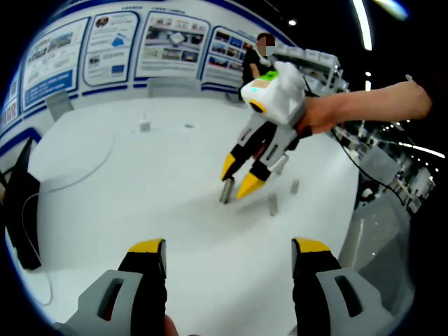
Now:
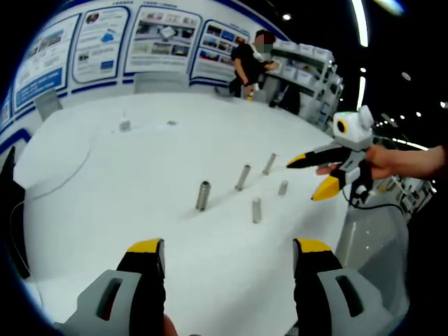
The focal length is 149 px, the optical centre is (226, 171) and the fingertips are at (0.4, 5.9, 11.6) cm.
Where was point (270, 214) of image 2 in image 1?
[281, 212]
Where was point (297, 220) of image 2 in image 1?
[307, 217]
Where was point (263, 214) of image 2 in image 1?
[276, 211]
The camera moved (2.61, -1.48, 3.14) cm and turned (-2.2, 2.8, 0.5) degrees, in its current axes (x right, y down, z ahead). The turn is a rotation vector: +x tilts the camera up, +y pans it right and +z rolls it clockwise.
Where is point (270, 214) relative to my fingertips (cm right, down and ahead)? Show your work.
Match in image 1: (281, 212)
Lens distortion: small
With the camera's turn undone = (281, 212) rotated by (2.2, -2.8, -0.5) degrees = (273, 205)
Disparity in y = 205 − 214 = -9 px, too small to triangulate
Depth ≈ 27.1 cm
Right of the camera ≈ 8.5 cm
Down from the camera ≈ 8.3 cm
Offset = (right, down, depth) − fingertips = (8.5, 8.3, 27.1) − (0.4, 5.9, 11.6) = (8.1, 2.4, 15.5) cm
Would closing now pinch that exact spot? no
